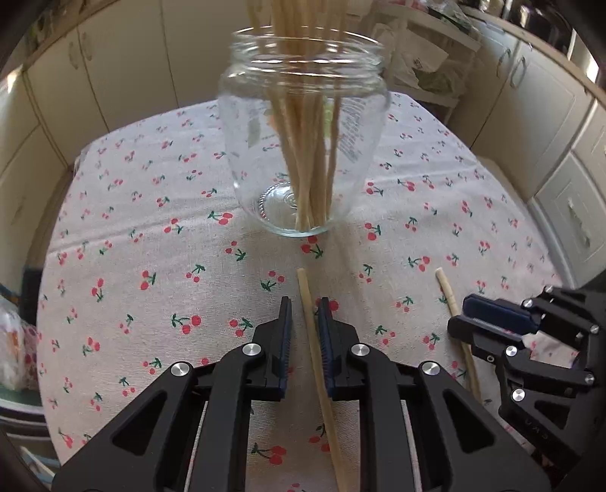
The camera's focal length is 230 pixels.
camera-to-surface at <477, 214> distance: 7.1in
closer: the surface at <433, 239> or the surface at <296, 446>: the surface at <296, 446>
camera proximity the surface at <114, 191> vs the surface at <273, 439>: the surface at <273, 439>
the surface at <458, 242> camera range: 6.4in
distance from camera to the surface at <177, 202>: 6.4in
